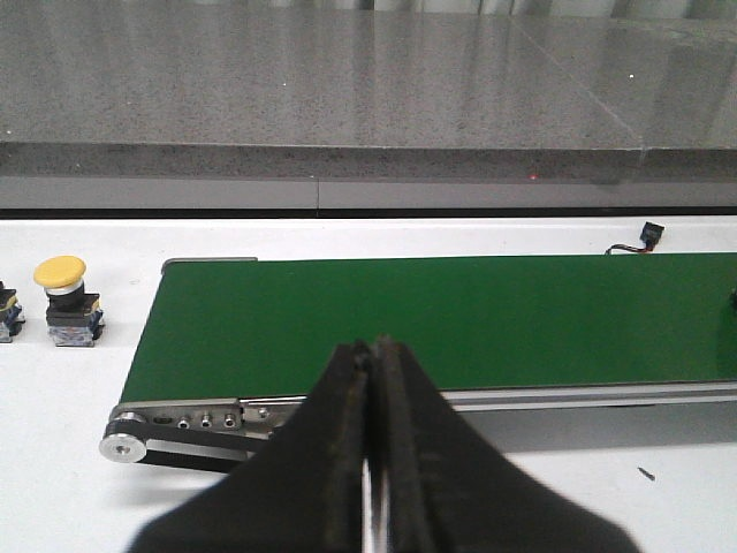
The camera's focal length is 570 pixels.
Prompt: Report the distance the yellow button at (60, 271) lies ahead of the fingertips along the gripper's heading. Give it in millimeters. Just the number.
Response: 334

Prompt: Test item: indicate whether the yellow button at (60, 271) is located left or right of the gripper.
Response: left

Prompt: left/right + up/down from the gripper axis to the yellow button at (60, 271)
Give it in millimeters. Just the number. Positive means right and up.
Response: -244, -104

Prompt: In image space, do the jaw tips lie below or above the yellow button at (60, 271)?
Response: below

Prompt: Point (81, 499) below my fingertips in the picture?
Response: yes

